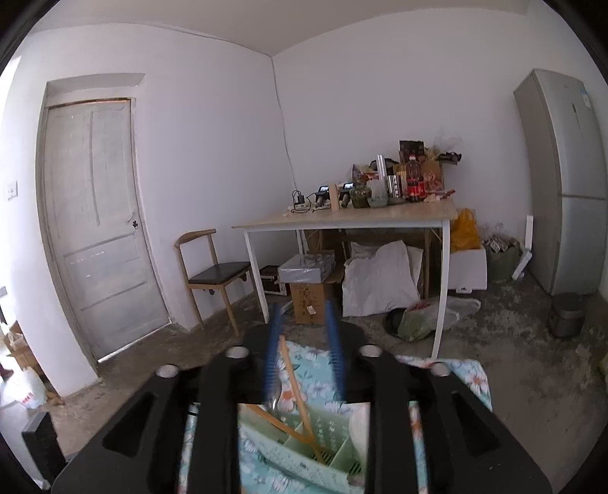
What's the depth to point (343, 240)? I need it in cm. Estimated at 196.8 centimetres.
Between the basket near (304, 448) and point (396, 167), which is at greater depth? The farther one is point (396, 167).
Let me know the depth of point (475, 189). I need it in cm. About 151.7 centimetres from the camera.
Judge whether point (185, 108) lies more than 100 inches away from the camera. Nope.
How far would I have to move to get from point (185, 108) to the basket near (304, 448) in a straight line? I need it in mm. Just about 2157 millimetres.
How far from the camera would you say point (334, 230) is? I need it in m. Point (334, 230) sits about 2.096 metres away.
